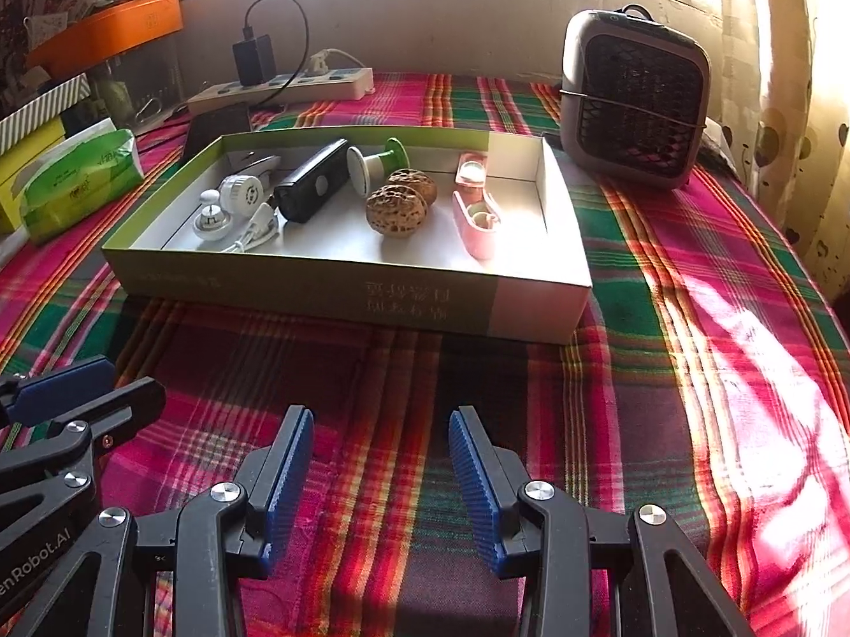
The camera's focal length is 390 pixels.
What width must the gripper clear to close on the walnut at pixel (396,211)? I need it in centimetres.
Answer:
3.1 centimetres.
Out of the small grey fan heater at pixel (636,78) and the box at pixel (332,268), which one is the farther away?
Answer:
The small grey fan heater.
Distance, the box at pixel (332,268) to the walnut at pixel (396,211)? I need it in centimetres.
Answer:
5.8 centimetres.
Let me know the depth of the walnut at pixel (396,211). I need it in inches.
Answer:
7.4 inches.
